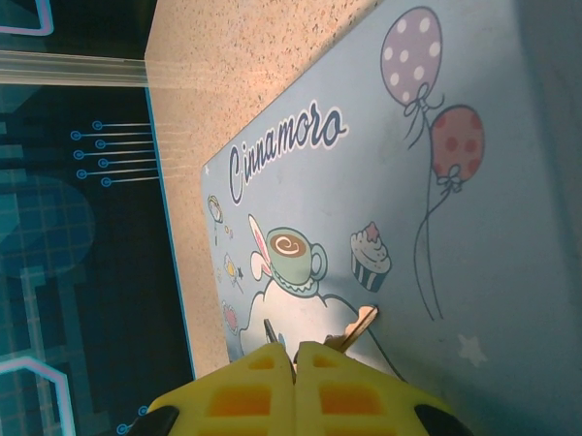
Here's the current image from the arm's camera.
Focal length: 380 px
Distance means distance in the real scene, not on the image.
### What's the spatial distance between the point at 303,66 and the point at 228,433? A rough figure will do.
Approx. 22 centimeters.

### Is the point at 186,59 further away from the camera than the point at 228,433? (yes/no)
Yes.

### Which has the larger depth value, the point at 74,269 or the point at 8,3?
The point at 74,269.

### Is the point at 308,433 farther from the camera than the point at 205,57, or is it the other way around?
The point at 205,57.

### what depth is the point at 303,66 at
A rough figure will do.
Approx. 24 centimeters.

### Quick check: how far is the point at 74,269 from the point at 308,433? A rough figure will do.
Approx. 73 centimeters.

